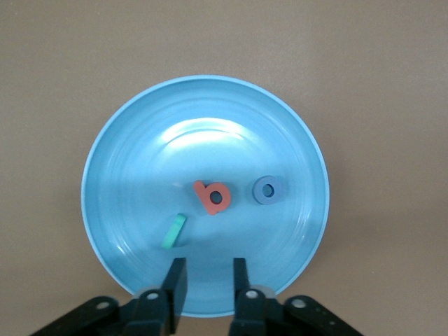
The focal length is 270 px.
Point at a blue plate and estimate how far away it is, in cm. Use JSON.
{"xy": [127, 169], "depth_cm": 22.4}
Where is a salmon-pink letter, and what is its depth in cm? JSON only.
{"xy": [211, 197], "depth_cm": 23.4}
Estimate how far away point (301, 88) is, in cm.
23.6
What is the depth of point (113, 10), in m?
0.219
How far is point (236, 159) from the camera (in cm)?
23.3
